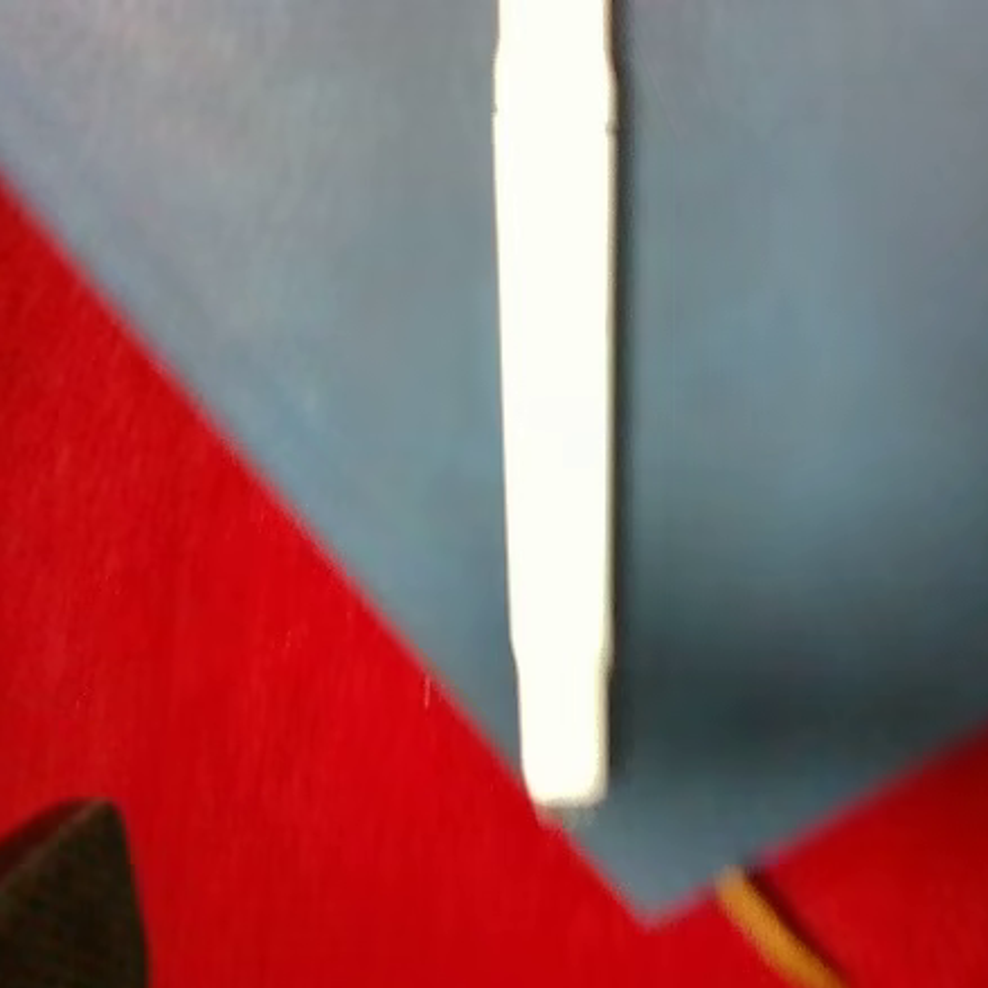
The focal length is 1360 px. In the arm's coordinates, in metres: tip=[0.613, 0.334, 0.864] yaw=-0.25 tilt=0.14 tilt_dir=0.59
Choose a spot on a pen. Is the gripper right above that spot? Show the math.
Pen: at (557, 451)
Where the gripper would land: (606, 544)
Error right in the image ~ -0.008 m
Error up in the image ~ 0.015 m
Image right, in the arm's axes = (cos(yaw), sin(yaw)) = (cos(-0.25), sin(-0.25)) = (0.969, -0.247)
Image up, in the arm's axes = (-sin(yaw), cos(yaw)) = (0.247, 0.969)
Move = error right * image right + error up * image up = -0.008 * (0.969, -0.247) + 0.015 * (0.247, 0.969) = (-0.004, 0.017) m
New position = tip + move = (0.613, 0.334) + (-0.004, 0.017) = (0.609, 0.351) m
Distance to move = sqrt((-0.004)**2 + 0.017**2) = 0.017 m
Lined up (within 0.02 m)? 0.017 < 0.02, so yes
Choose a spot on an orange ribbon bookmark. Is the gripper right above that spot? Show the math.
Orange ribbon bookmark: at (782, 941)
Where the gripper would land: (606, 544)
Error right in the image ~ 0.034 m
Error up in the image ~ -0.089 m
Image right, in the arm's axes = (cos(yaw), sin(yaw)) = (cos(-0.25), sin(-0.25)) = (0.969, -0.247)
Image up, in the arm's axes = (-sin(yaw), cos(yaw)) = (0.247, 0.969)
Move = error right * image right + error up * image up = 0.034 * (0.969, -0.247) + (-0.089) * (0.247, 0.969) = (0.011, -0.095) m
New position = tip + move = (0.613, 0.334) + (0.011, -0.095) = (0.624, 0.239) m
Distance to move = sqrt(0.011**2 + (-0.095)**2) = 0.096 m
Lined up (within 0.02 m)? 0.096 >= 0.02, so no
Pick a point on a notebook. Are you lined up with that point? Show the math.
Notebook: at (905, 338)
Where the gripper would land: (606, 544)
Error right in the image ~ 0.050 m
Error up in the image ~ 0.031 m
Image right, in the arm's axes = (cos(yaw), sin(yaw)) = (cos(-0.25), sin(-0.25)) = (0.969, -0.247)
Image up, in the arm's axes = (-sin(yaw), cos(yaw)) = (0.247, 0.969)
Move = error right * image right + error up * image up = 0.050 * (0.969, -0.247) + 0.031 * (0.247, 0.969) = (0.056, 0.018) m
New position = tip + move = (0.613, 0.334) + (0.056, 0.018) = (0.669, 0.352) m
Distance to move = sqrt(0.056**2 + 0.018**2) = 0.059 m
Lined up (within 0.02 m)? 0.059 >= 0.02, so no
